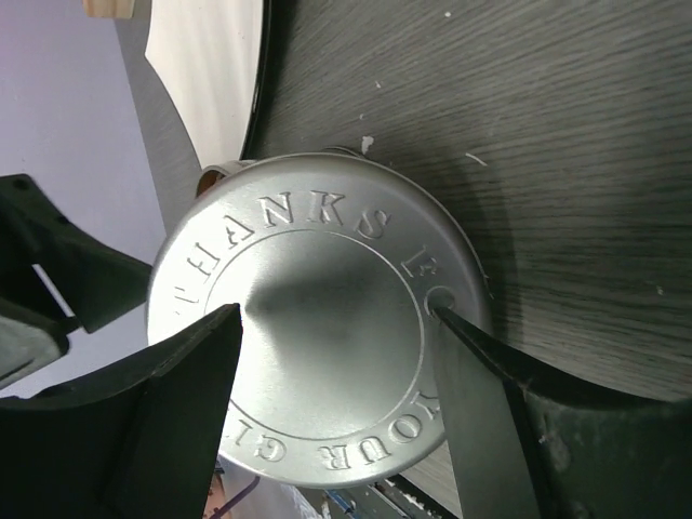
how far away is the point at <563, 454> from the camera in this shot 6.1 centimeters
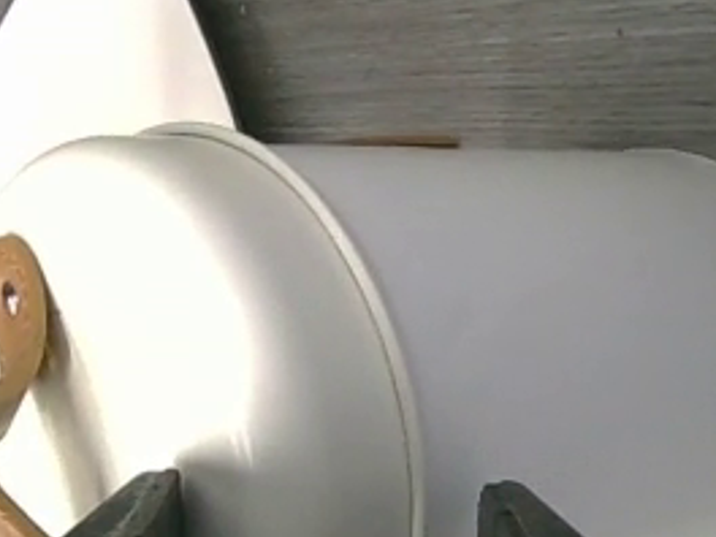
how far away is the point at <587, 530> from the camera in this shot 17.5 centimeters
